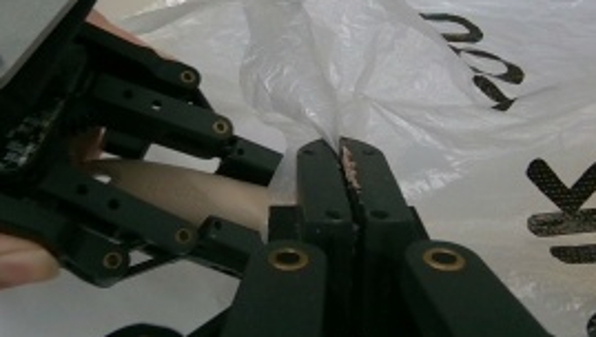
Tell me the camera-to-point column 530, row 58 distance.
The camera sees point column 530, row 58 at a depth of 247 millimetres.

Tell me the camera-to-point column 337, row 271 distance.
The camera sees point column 337, row 271 at a depth of 78 millimetres.

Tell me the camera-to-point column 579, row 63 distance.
The camera sees point column 579, row 63 at a depth of 238 millimetres.

